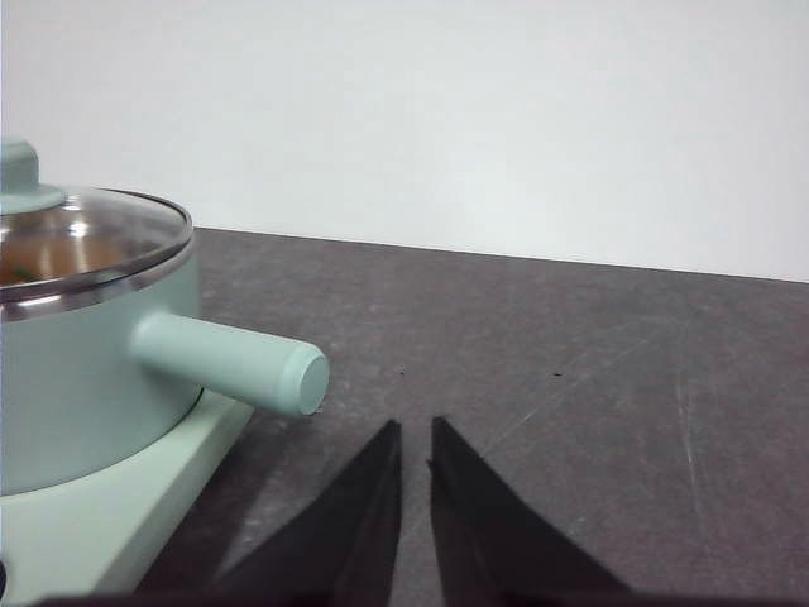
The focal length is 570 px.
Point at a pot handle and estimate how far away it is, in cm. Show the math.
Position in the image: (229, 359)
Edges: (132, 337), (327, 386)
Size in pixels = sqrt((327 - 132)^2 + (386 - 337)^2) = 201 px
True size ≈ 8.7 cm
Distance = focal length * true size / size in pixels = 570 * 8.7 / 201 = 24.7 cm
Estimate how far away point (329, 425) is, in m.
0.388
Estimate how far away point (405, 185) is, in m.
0.728
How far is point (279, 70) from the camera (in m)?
0.694
